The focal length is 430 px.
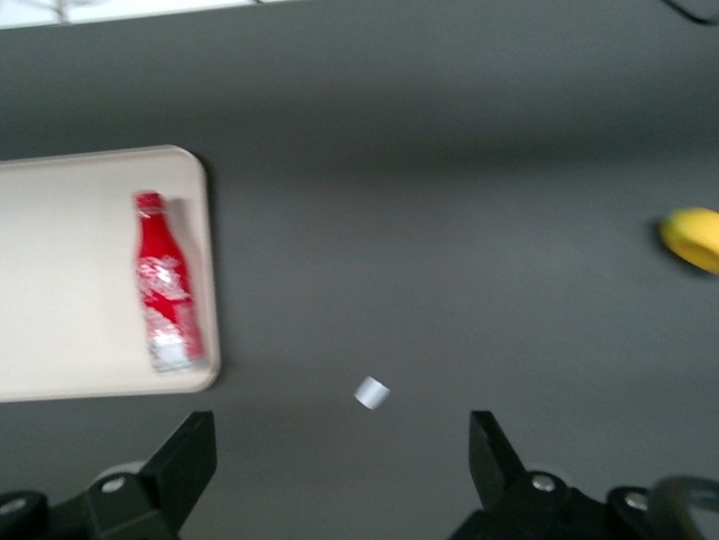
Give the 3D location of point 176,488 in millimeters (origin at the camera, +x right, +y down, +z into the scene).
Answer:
(-49, 57, 113)

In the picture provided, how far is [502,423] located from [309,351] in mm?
221

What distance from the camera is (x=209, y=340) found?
47.8 cm

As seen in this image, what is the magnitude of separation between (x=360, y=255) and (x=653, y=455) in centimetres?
37.4

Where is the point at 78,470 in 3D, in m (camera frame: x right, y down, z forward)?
(-0.325, 0.227, 0.485)

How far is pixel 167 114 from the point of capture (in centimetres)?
48.6

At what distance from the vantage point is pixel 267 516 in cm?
47.3

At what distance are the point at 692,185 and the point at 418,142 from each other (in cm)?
29.3

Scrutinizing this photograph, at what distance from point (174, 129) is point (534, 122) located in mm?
397

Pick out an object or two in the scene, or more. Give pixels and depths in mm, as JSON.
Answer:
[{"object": "tray", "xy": [67, 281], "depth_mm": 492}]

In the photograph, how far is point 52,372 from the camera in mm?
490

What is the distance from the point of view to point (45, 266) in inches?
19.41

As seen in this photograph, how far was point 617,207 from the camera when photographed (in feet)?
1.500

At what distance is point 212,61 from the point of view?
483 mm

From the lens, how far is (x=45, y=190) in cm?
49.3
